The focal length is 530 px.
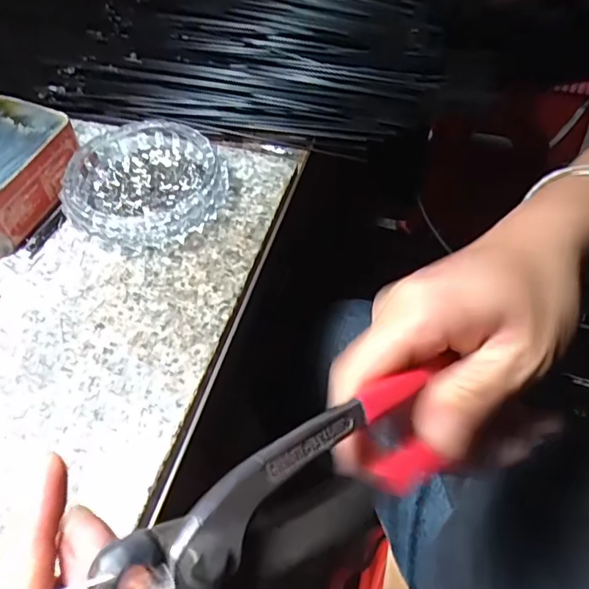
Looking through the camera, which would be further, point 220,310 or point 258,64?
point 258,64

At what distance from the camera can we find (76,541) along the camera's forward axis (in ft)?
0.49

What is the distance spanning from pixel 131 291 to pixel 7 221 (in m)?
0.11

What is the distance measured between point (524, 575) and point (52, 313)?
0.33m

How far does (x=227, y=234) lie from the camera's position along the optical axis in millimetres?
411

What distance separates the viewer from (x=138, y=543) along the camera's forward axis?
12.6cm

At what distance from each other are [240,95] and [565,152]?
1.05m

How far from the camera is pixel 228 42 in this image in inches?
21.47

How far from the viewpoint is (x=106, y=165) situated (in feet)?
1.44

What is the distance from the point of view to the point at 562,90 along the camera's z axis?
3.808 feet

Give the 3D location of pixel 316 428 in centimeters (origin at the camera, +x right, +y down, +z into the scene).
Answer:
(0.7, 4.2, 16.5)

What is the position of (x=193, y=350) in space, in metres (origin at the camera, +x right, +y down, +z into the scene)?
(-0.066, 0.037, 0.349)

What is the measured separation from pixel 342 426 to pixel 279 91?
0.42 metres

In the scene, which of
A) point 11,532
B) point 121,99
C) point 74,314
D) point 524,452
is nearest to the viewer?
point 524,452

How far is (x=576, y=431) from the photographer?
320 mm

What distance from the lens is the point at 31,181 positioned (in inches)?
16.35

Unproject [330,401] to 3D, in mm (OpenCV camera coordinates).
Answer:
(13, 40, 197)

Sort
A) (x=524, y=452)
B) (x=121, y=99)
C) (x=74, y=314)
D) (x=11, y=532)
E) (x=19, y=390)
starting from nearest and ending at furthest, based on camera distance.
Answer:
(x=524, y=452), (x=11, y=532), (x=19, y=390), (x=74, y=314), (x=121, y=99)

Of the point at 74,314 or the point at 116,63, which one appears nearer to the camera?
the point at 74,314

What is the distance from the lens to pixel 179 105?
1.673 ft

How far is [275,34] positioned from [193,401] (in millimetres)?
416

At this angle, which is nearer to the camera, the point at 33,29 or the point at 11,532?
the point at 11,532

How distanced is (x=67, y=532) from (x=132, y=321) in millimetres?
225
